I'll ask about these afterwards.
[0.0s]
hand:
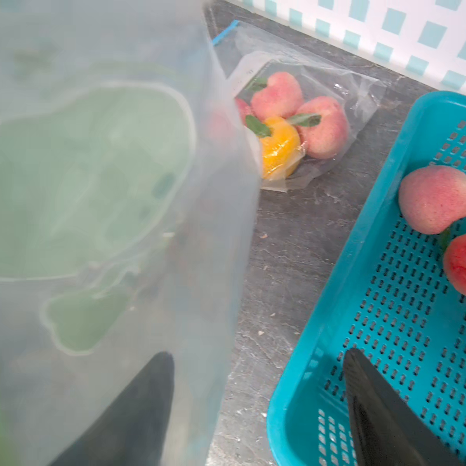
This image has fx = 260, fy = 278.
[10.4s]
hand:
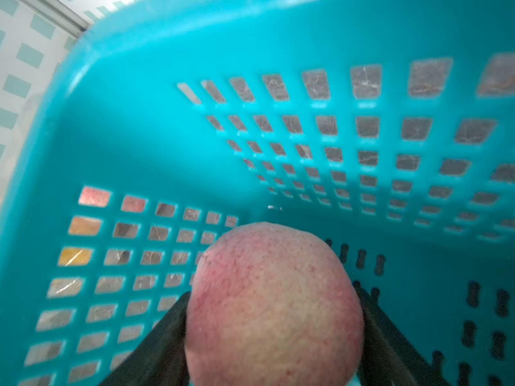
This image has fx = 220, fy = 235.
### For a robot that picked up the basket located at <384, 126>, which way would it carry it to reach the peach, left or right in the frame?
Left.

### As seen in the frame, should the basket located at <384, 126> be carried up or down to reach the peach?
Down.

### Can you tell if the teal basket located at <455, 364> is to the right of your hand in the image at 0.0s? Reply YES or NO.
YES.

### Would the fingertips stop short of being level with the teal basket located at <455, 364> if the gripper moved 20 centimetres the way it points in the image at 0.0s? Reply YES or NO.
NO.

